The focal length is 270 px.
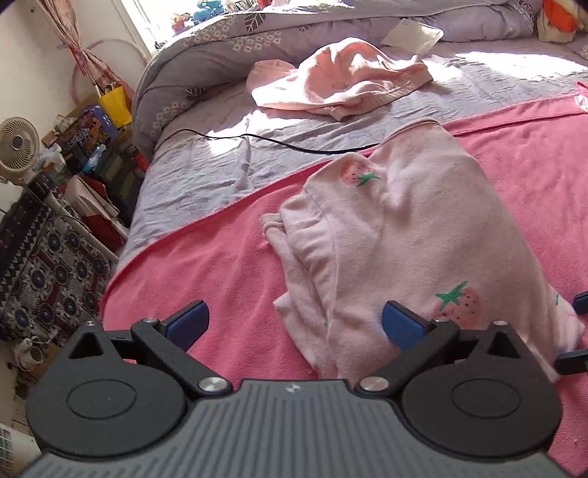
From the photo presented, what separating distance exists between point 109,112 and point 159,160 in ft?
5.015

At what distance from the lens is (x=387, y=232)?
0.191m

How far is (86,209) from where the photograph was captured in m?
1.114

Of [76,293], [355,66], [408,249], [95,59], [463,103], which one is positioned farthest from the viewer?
[95,59]

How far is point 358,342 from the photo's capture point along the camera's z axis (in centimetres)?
14.7

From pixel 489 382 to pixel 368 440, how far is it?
0.119 feet

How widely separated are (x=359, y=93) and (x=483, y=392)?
0.437 meters

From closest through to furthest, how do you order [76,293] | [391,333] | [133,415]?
[133,415]
[391,333]
[76,293]

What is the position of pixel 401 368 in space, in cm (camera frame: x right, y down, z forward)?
(2.9, 3.5, 6.6)

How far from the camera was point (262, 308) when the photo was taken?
0.726ft

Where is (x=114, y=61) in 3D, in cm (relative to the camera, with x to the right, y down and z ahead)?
(-139.5, -136.3, 142.7)

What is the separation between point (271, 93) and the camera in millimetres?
491

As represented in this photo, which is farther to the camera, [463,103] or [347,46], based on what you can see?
[347,46]

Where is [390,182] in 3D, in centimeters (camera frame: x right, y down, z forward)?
(7.8, -4.8, 21.6)

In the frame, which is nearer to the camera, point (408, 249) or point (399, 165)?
point (408, 249)

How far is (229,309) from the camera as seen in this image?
0.231 m

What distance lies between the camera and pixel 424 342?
7.7 cm

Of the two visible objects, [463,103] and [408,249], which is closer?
[408,249]

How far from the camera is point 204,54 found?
61.9cm

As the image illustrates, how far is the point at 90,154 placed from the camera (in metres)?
1.212

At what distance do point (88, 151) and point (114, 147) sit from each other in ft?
0.818

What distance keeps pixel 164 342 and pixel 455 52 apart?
863 mm

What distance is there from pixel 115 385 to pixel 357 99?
452mm
